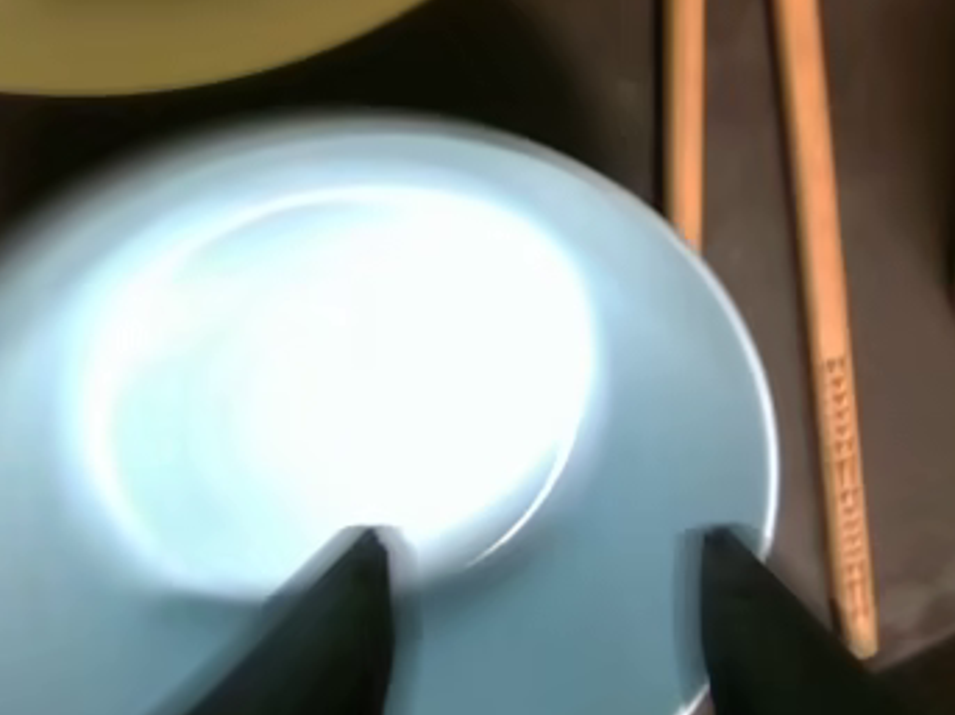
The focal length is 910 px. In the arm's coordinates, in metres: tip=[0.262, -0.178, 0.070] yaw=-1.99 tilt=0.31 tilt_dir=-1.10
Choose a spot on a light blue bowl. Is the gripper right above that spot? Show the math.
Light blue bowl: pixel (352, 321)
Where the gripper would land: (450, 350)
Offset right in the picture ≈ -0.017 m
Offset up in the picture ≈ 0.007 m
Picture right, in the arm's axes = (cos(yaw), sin(yaw)) = (cos(-1.99), sin(-1.99)) = (-0.407, -0.913)
Picture up, in the arm's axes = (-sin(yaw), cos(yaw)) = (0.913, -0.407)
Move = offset right * picture right + offset up * picture up = -0.017 * (-0.407, -0.913) + 0.007 * (0.913, -0.407) = (0.013, 0.013) m
New position = tip + move = (0.262, -0.178) + (0.013, 0.013) = (0.275, -0.165) m
Length of the move = sqrt(0.013^2 + 0.013^2) = 0.018 m
Lined up (within 0.02 m)? 0.018 < 0.02, so yes
